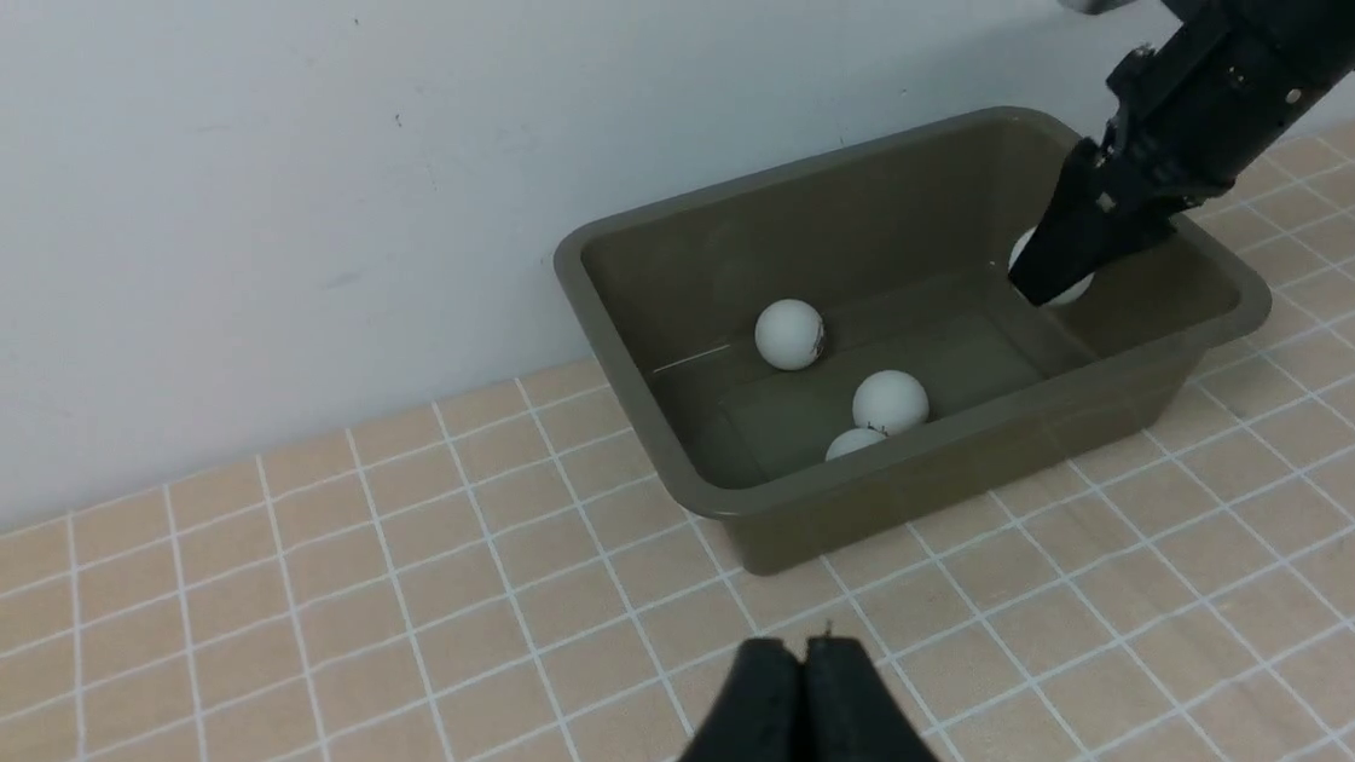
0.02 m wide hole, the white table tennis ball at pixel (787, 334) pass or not no
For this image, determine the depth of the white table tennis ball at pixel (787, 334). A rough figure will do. 0.60 m
